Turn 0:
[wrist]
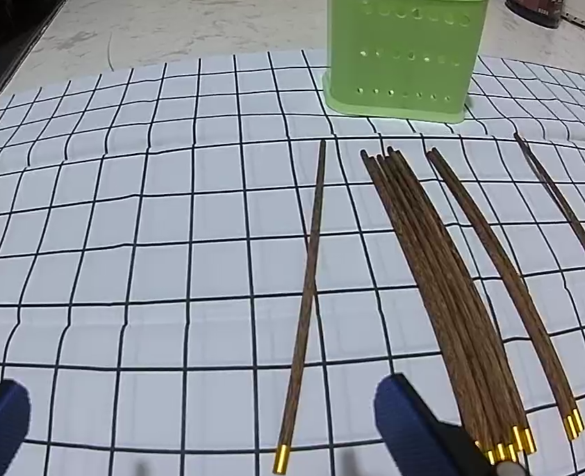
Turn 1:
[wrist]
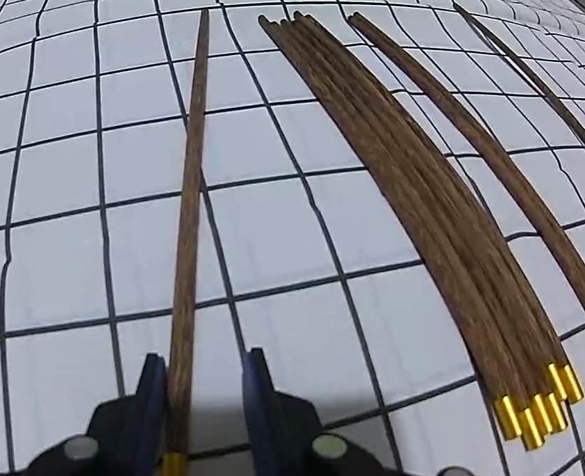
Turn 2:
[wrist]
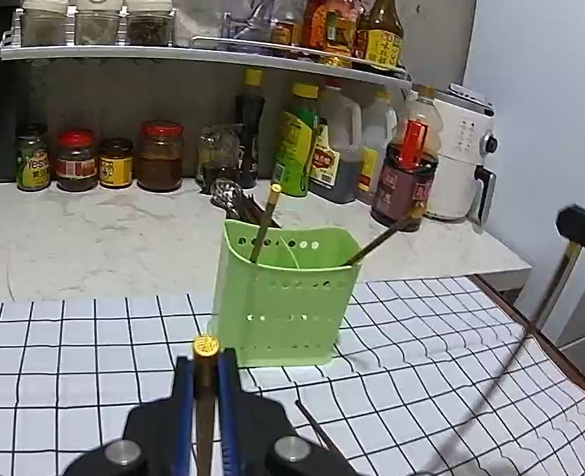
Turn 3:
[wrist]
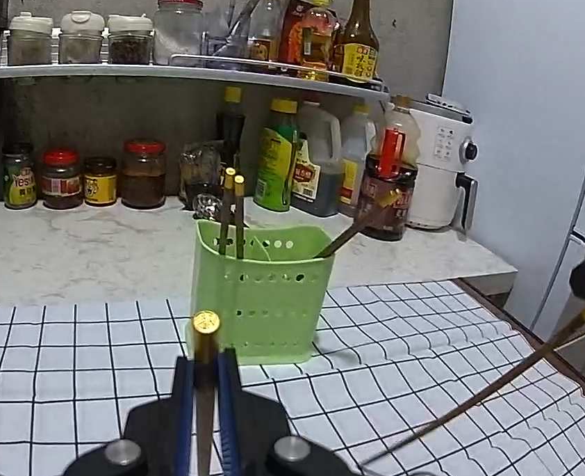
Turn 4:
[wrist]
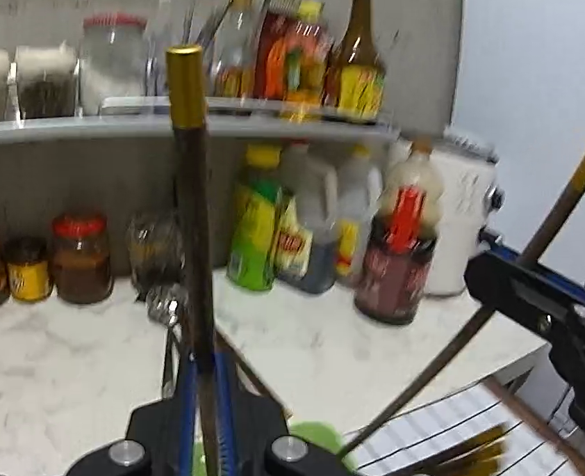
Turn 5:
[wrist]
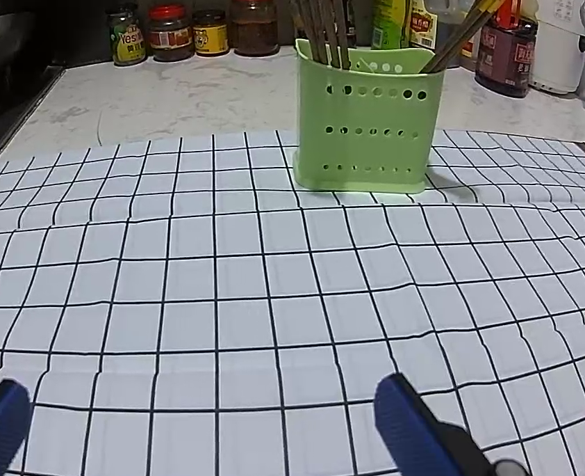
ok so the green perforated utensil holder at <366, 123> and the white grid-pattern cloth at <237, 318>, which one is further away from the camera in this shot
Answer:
The green perforated utensil holder
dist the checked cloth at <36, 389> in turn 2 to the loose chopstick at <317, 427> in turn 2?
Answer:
~10.9 inches
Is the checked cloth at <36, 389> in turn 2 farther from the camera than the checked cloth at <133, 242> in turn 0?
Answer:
Yes
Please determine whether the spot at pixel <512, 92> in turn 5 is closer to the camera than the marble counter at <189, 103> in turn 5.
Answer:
No
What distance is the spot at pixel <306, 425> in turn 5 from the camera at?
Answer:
~9.5 inches
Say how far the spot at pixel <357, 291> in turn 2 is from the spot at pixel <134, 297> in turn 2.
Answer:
~12.7 inches
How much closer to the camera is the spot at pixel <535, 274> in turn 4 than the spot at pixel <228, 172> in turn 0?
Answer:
7.9 inches
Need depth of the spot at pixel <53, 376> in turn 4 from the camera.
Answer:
~17.3 inches
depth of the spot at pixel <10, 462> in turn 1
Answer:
~3.8 inches
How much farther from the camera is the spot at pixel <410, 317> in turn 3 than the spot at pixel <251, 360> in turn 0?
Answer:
14.7 inches
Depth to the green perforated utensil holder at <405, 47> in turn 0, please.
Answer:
~13.2 inches
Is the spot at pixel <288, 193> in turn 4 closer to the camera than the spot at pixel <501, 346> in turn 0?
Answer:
No
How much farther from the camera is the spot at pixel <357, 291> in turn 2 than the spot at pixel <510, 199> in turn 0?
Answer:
12.0 inches
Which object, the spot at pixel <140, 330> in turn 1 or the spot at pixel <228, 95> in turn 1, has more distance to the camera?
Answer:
The spot at pixel <228, 95> in turn 1
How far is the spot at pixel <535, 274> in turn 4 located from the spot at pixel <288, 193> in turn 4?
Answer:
~23.3 inches
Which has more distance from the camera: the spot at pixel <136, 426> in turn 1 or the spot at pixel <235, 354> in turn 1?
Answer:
The spot at pixel <235, 354> in turn 1
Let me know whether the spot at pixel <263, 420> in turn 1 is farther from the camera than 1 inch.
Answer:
Yes
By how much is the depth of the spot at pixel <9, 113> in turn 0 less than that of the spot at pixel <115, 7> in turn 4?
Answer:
5.1 inches
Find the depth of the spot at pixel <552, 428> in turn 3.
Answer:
~16.4 inches
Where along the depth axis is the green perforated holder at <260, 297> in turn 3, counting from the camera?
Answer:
~16.6 inches
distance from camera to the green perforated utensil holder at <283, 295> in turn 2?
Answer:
~16.3 inches
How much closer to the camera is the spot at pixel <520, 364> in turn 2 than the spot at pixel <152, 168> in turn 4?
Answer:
3.8 inches
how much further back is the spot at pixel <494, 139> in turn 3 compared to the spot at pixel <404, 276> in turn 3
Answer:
~9.0 inches
